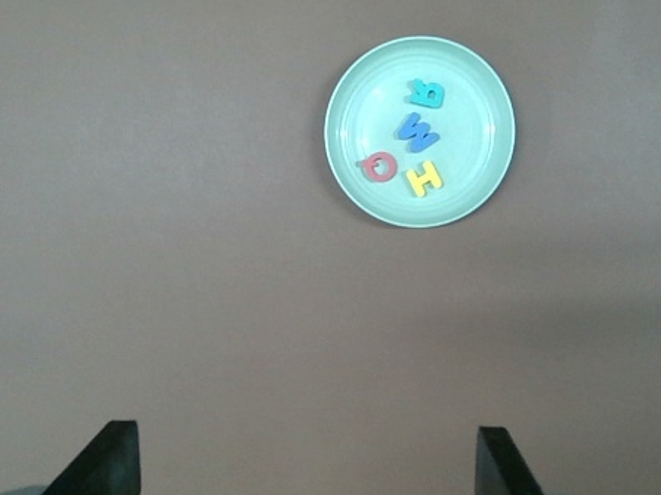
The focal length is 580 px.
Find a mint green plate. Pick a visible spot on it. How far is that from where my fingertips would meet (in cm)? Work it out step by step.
Where the fingertips would meet: pixel (308, 454), depth ≈ 16.4 cm
Mint green plate: pixel (434, 77), depth ≈ 61.5 cm
Forward = object depth − fingertip depth = 61.5 − 16.4 = 45.1 cm
Right of the fingertips ≈ 10.6 cm
Down from the fingertips ≈ -23.5 cm
Distance = √(forward² + right² + down²) = √(45.1² + 10.6² + (-23.5)²) = 51.9 cm
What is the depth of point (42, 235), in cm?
65.0
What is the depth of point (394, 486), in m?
0.66
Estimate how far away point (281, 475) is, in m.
0.67
